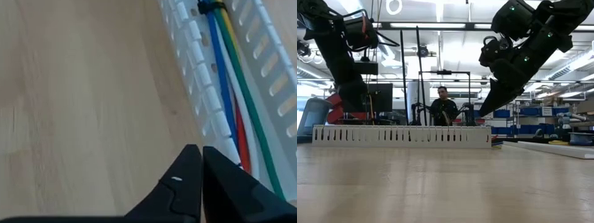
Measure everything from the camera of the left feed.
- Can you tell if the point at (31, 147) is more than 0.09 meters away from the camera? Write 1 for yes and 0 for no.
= 1
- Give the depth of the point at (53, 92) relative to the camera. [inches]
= 7.8
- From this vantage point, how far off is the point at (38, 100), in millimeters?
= 198
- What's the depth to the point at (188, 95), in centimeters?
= 19.4
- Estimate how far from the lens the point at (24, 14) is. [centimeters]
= 22.4
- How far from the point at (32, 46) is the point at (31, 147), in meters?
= 0.075
